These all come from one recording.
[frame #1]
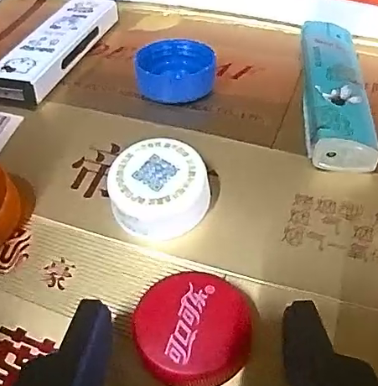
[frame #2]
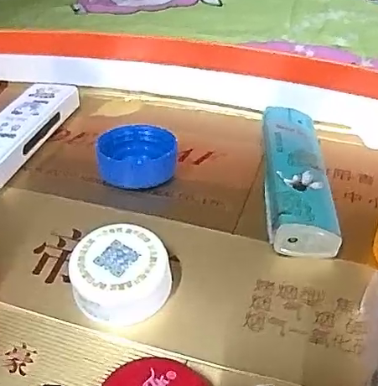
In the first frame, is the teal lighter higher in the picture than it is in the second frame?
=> yes
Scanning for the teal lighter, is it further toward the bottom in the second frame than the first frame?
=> yes
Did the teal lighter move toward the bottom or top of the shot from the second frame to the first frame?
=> top
